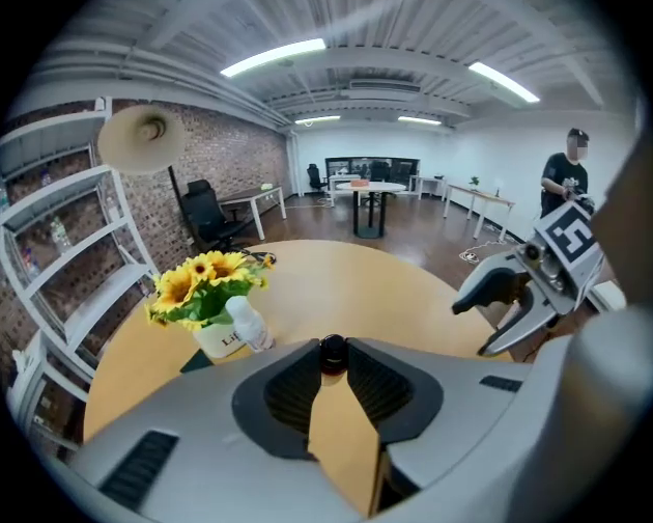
Which of these is closer to the viewer: pixel (344,387) or the point at (334,354)?

point at (334,354)

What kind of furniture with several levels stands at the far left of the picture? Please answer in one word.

Shelf

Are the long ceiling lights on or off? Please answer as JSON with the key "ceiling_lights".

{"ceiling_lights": "on"}

Could you work out the distance between the point at (334,354) and pixel (358,227)? I need it in m. Number only.

2.54

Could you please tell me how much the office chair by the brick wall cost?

Sorry, I can't tell from the photo.

